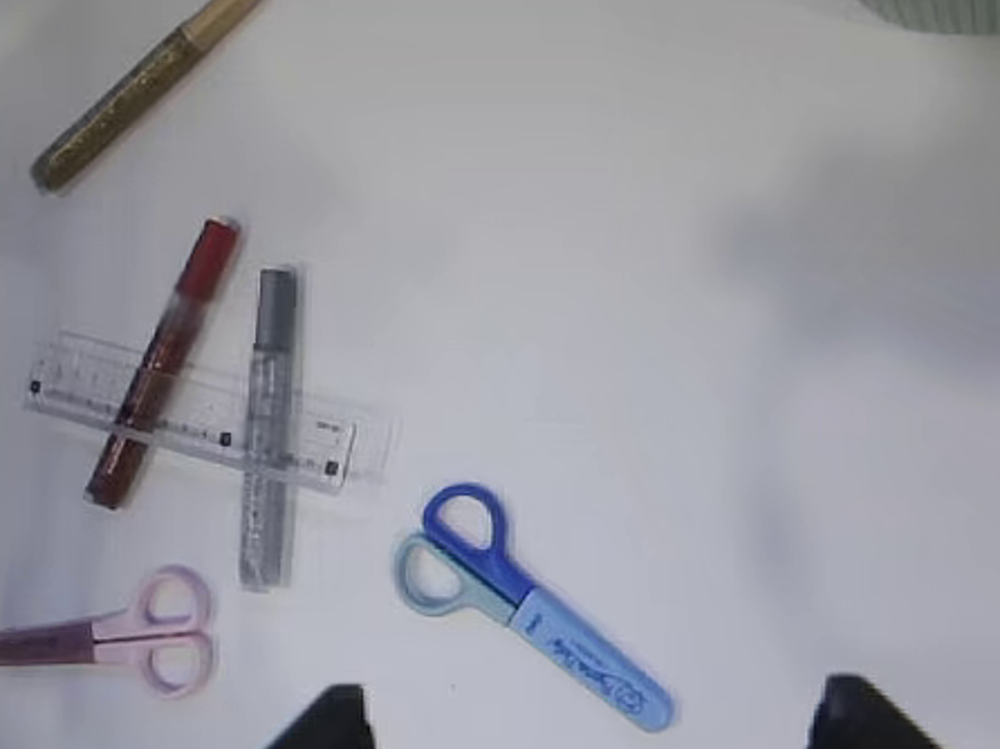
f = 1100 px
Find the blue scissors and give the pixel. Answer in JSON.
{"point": [534, 615]}
